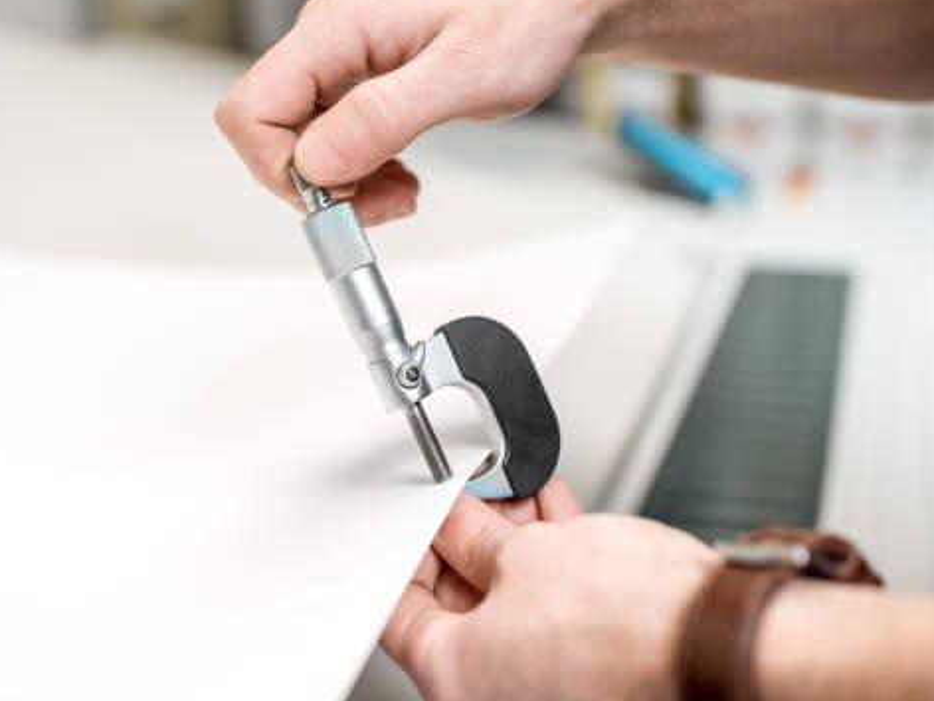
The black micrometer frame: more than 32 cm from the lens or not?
yep

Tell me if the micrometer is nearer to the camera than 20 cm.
nope

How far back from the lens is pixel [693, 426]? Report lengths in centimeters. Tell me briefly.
77.6 cm.

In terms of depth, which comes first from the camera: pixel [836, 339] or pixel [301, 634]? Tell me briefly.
I'd say pixel [301, 634].

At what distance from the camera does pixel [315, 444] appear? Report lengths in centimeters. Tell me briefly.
Depth: 65.9 cm.

